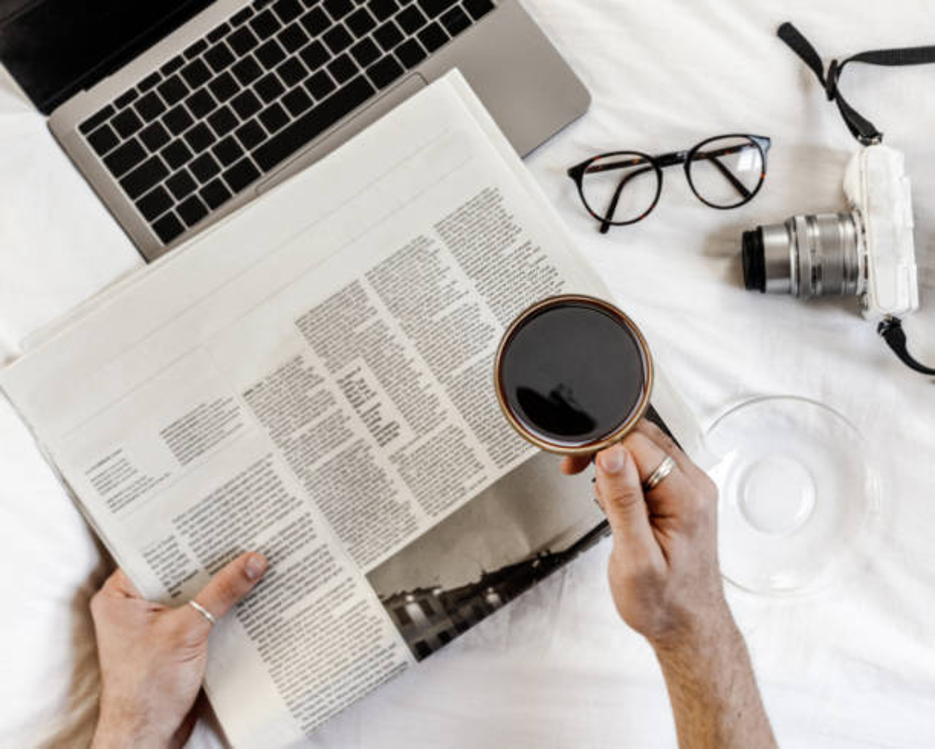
The front-to-back separation from the coffee cup at (573, 375) back to the laptop key at (313, 123) is fourteen centimetres.
In this image, the depth of the eyeglasses at (643, 178) is roughly eighty-nine centimetres.
The camera lens at (805, 257) appears at a camera distance of eighty-four centimetres.
The coffee cup at (573, 375) lies at a distance from the spot at (272, 190) of about twenty-six centimetres.
The camera's distance to the camera at (845, 243) comes out to eighty-four centimetres.
The glass saucer at (790, 494) appears at a camera distance of eighty-eight centimetres.
distance from the laptop key at (313, 123) to the camera at (845, 243) is roughly thirty-six centimetres
Relative to the camera, the spot at (587, 593) sits at a depth of eighty-seven centimetres.
